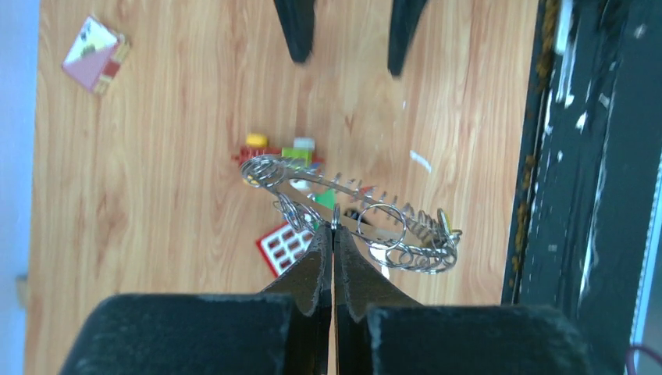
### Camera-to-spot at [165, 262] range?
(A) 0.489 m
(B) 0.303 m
A

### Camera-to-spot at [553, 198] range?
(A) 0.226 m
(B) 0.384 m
B

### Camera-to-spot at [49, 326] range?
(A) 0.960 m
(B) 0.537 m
B

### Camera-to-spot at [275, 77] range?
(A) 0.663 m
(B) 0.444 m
B

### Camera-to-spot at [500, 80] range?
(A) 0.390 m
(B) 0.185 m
A

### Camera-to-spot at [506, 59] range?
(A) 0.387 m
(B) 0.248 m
A

